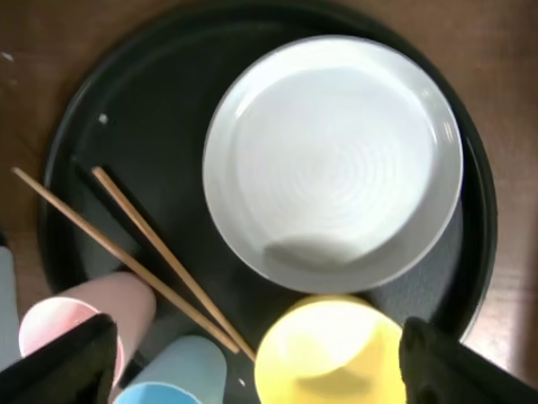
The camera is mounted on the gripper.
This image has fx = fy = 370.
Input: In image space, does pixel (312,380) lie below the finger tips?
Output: yes
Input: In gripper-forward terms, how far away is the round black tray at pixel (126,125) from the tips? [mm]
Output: 230
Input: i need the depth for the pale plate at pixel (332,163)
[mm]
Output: 283
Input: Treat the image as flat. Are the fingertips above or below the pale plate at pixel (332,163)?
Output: below
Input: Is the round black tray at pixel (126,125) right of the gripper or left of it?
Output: left
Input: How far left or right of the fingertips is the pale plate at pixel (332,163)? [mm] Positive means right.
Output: 58
